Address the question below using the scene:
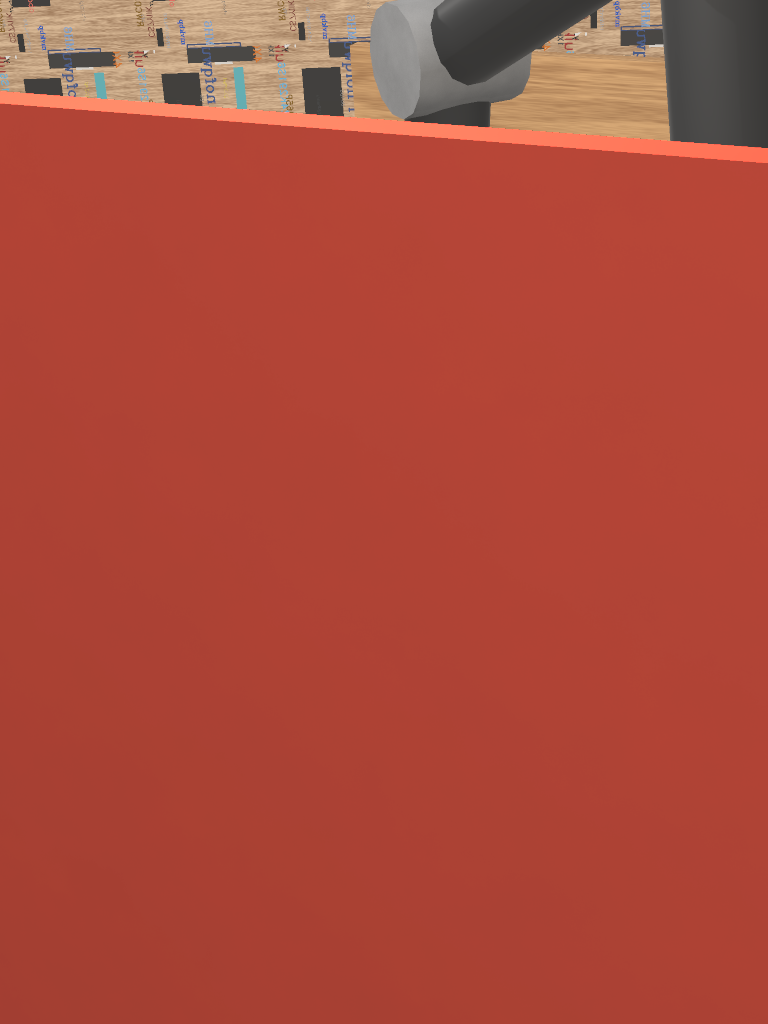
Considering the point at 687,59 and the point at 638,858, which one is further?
the point at 687,59

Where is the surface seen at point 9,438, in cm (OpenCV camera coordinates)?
(-19.5, -3.8, 98.5)

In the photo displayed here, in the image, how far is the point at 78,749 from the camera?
106.2 cm

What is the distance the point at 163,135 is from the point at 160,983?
51.8 cm

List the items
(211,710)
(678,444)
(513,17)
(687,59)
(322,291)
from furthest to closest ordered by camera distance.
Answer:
1. (513,17)
2. (687,59)
3. (211,710)
4. (322,291)
5. (678,444)

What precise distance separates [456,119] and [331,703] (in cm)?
78.3

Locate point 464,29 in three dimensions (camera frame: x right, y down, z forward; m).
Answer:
(0.064, -0.381, 1.494)

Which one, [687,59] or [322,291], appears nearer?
[322,291]

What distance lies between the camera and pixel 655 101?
1.996 metres

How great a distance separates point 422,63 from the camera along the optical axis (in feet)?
5.067

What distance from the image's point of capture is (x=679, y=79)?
124.1 cm

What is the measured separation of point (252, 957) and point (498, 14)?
75.2cm

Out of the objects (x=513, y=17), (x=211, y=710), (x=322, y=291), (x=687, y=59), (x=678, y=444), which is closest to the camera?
(x=678, y=444)

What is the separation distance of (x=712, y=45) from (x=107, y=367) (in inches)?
19.91

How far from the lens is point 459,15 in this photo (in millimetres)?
1496

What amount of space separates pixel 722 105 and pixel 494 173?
1.629ft

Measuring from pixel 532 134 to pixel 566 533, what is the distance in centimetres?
17.6

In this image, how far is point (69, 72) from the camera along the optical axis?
4664 millimetres

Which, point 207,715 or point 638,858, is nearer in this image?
point 638,858

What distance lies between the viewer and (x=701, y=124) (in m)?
1.240

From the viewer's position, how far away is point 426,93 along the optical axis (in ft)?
5.118

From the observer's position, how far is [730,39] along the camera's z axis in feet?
3.987

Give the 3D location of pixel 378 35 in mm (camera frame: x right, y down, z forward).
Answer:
(-5, -403, 1601)
